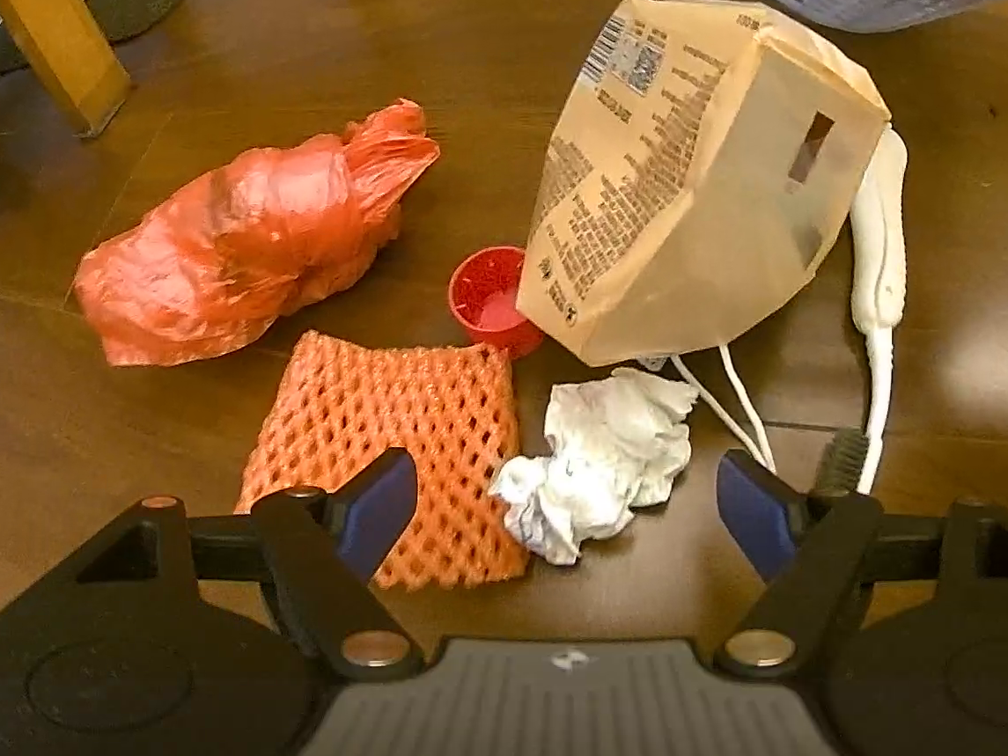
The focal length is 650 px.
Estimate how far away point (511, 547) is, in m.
0.191
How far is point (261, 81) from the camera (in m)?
0.344
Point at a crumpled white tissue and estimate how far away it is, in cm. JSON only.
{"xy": [599, 469], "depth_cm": 19.4}
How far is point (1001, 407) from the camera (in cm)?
21.4
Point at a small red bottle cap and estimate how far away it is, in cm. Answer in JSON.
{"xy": [489, 297], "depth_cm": 24.5}
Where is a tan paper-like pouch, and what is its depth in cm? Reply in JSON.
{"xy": [692, 183], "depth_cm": 14.6}
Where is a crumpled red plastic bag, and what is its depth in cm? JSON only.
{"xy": [252, 245], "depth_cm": 21.0}
